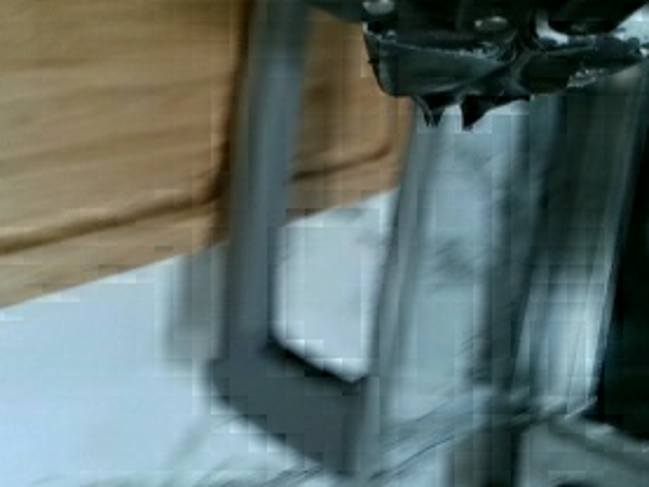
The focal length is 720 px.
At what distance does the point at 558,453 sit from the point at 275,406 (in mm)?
175

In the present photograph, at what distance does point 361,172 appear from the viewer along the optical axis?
0.272 meters

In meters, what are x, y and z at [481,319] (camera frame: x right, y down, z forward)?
(0.079, 0.038, 0.365)

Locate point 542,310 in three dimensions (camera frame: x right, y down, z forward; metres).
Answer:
(0.105, 0.032, 0.348)

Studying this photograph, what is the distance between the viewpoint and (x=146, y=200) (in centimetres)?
22.0

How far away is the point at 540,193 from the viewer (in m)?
0.359

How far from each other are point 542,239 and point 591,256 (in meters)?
0.025

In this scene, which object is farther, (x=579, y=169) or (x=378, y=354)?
(x=579, y=169)

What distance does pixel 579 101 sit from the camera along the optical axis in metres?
0.345

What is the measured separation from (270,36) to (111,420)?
0.137 metres

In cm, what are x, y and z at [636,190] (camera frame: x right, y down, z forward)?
(14.7, -2.5, 34.3)

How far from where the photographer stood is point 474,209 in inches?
13.67

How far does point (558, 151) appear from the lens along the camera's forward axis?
35.1 centimetres

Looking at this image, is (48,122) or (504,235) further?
(504,235)

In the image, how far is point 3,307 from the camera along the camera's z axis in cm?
19.8

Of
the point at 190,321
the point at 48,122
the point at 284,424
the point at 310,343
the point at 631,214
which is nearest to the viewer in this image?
the point at 48,122

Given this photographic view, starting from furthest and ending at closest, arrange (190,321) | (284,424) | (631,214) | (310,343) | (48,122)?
(631,214)
(310,343)
(190,321)
(284,424)
(48,122)

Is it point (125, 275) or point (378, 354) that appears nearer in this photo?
point (378, 354)

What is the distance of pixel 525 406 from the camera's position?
1.146 ft

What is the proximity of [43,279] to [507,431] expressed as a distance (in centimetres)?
24.8

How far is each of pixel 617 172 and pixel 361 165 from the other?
0.447 ft

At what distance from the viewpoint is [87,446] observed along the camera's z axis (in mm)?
241

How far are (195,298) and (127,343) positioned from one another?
2.8 centimetres
